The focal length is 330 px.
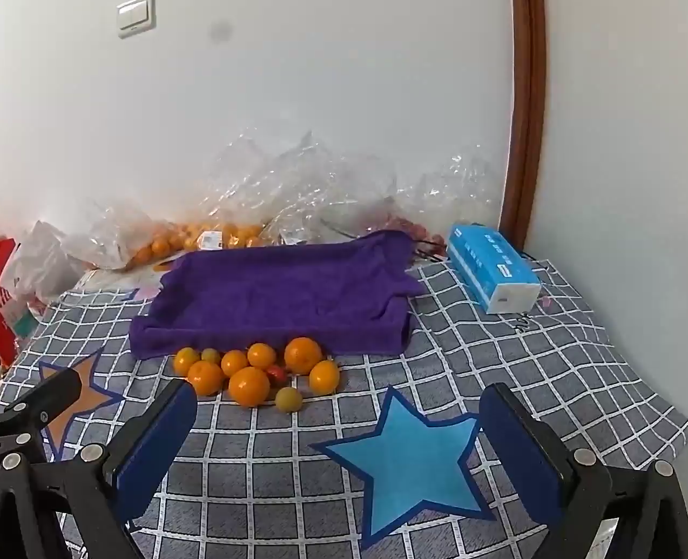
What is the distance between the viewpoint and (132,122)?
53.8cm

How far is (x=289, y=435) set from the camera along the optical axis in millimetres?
292

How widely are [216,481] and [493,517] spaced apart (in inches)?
9.68

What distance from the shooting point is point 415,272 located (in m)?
0.524

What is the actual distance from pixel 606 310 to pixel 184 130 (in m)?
0.855

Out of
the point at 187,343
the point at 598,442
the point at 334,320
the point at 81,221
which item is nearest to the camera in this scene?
the point at 598,442

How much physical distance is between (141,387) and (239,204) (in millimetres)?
377

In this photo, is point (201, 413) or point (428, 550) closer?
point (428, 550)

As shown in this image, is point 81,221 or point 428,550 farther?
point 81,221

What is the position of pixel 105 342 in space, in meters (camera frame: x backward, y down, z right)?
(-0.397, 0.091, -0.354)

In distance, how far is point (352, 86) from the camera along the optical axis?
55.9 cm

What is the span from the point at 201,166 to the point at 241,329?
1.353 feet

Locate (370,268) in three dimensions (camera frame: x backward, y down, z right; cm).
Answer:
(-49.4, -1.7, 4.0)

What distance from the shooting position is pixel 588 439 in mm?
245

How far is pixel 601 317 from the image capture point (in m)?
0.454

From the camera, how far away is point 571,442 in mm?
251

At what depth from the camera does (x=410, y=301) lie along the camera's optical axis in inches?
18.28
